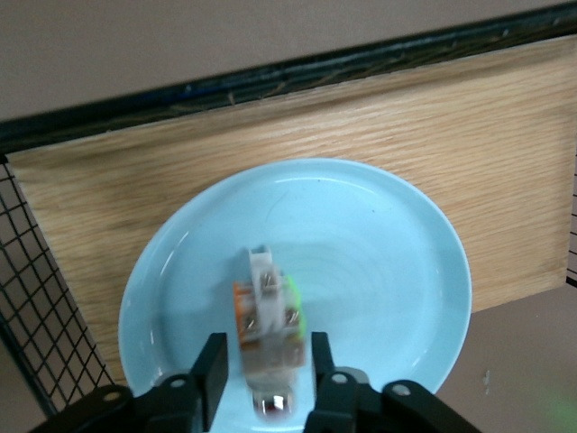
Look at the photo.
> Horizontally speaking, is the plate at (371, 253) right of the tool tip? Yes or no?
yes
> How far ahead of the fingertips, in the direction they point, is the plate? (Unit: cm) Round it.
3
> In the wrist cam, what up/down offset separates the end effector's pointing axis from the plate? (Unit: cm) Round it. Positive means down.
-4
